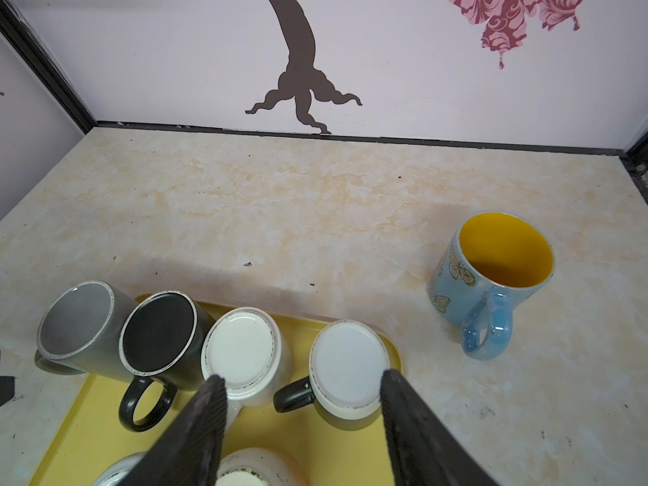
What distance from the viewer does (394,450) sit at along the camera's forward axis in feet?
0.288

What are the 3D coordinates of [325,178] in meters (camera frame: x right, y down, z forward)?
(0.000, -0.113, 0.500)

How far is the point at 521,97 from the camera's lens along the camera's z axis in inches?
19.40

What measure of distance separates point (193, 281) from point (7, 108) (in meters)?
0.592

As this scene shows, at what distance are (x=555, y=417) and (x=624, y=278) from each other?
0.203 meters

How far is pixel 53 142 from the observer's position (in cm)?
60.4

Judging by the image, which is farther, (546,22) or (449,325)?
(546,22)

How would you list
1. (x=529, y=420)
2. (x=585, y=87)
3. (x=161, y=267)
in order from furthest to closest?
(x=585, y=87), (x=161, y=267), (x=529, y=420)

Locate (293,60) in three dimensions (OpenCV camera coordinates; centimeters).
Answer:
(-6.0, -32.5, 50.0)

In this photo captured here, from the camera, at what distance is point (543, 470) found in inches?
11.24

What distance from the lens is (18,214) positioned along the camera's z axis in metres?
0.490

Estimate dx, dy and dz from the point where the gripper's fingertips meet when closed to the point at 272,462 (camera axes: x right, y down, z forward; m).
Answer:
(-0.033, 0.117, 0.126)

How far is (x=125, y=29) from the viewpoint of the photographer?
1.619 ft

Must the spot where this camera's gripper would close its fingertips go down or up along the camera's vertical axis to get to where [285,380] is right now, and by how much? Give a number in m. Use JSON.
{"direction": "down", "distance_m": 0.093}

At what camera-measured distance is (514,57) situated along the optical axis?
45.3 cm

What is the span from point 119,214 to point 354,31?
52.3 cm

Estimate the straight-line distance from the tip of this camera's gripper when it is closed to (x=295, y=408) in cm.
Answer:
22.3

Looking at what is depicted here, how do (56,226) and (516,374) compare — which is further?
(56,226)

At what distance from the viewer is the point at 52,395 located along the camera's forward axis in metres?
0.325

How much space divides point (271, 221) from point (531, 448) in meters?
0.402

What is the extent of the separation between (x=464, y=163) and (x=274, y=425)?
19.07 inches

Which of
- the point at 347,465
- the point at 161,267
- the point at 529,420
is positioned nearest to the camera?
the point at 347,465

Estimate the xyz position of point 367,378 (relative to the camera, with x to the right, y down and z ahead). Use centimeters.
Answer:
(3.4, 10.3, 23.2)

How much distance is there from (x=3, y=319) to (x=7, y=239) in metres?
0.175

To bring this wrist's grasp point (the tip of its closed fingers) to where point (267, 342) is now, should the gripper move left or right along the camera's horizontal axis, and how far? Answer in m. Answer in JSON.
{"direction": "left", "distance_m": 0.048}

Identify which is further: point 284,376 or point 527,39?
point 527,39

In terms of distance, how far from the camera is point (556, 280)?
1.257 feet
